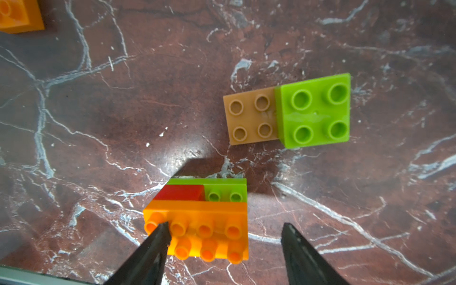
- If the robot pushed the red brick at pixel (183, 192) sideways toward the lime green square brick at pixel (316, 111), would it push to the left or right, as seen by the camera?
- Right
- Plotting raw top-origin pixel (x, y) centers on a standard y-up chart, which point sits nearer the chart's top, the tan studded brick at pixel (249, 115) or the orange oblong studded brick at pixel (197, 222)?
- The orange oblong studded brick
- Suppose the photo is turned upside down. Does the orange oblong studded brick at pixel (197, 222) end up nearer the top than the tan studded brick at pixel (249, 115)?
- Yes
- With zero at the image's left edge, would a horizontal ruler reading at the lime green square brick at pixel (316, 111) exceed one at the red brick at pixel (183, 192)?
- Yes
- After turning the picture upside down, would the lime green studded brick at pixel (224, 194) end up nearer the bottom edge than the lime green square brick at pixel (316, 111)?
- No
